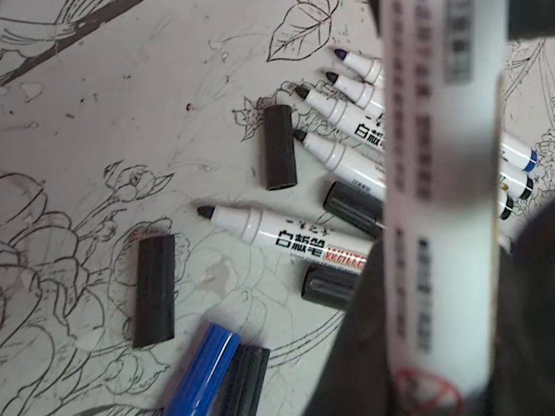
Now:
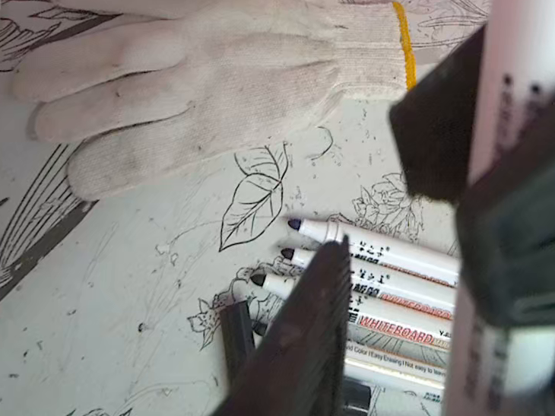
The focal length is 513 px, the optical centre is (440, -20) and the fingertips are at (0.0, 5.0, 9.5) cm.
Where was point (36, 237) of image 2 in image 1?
[101, 4]
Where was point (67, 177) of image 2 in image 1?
out of view
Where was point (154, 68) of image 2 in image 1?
out of view
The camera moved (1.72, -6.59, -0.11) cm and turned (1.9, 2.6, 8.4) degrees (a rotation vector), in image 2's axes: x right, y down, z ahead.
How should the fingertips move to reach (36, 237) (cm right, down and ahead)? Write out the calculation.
Same point in image 1: (101, 4)
Lens distortion: small, but non-square pixels can throw off triangulation
Depth by eye ≈ 22.8 cm
Right of the camera ≈ -18.0 cm
Down from the camera ≈ 10.7 cm
Offset = (right, down, depth) - fingertips = (-18.0, 10.7, 22.8) - (0.0, 5.0, 9.5) = (-18.0, 5.7, 13.3) cm
Is that point where the fingertips would close? no
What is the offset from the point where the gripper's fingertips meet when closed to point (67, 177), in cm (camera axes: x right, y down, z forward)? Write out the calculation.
Same point in image 1: out of view, so can't triangulate
Depth by eye ≈ 24.1 cm
Right of the camera ≈ -17.5 cm
Down from the camera ≈ 8.7 cm
Offset = (right, down, depth) - fingertips = (-17.5, 8.7, 24.1) - (0.0, 5.0, 9.5) = (-17.5, 3.7, 14.6) cm
Is that point where the fingertips would close? no
